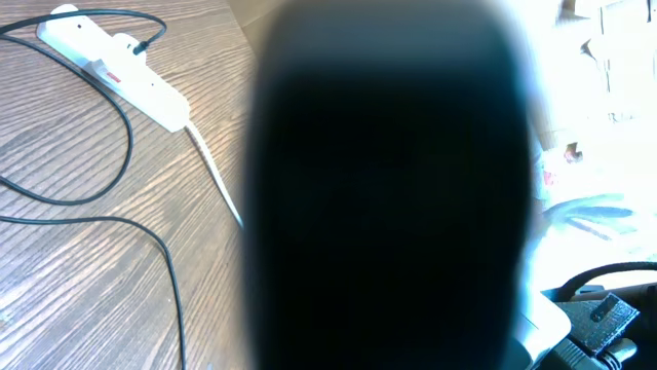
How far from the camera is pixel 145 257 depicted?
43.9cm

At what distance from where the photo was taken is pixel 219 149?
0.635 meters

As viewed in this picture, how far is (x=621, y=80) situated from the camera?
778mm

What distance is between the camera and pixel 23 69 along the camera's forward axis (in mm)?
372

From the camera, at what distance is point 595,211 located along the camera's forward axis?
0.958m

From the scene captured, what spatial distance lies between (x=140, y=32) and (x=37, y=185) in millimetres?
313

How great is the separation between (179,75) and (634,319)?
655mm

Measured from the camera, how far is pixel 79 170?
0.395 meters

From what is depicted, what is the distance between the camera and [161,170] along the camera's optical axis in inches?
19.78

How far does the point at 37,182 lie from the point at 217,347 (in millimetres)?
321

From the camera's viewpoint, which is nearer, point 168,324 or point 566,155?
point 168,324

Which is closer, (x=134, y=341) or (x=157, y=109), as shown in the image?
(x=134, y=341)

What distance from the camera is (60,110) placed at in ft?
1.295

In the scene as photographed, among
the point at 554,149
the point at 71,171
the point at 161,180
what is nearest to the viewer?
the point at 71,171

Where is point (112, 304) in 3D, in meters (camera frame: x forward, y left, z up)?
(0.385, 0.253, -0.138)

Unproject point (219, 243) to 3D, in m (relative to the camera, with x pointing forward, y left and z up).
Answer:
(0.566, 0.188, -0.097)

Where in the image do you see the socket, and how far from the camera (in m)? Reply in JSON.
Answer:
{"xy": [113, 67], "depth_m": 0.419}

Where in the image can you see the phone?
(390, 185)

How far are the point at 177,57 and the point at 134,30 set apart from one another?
0.269ft
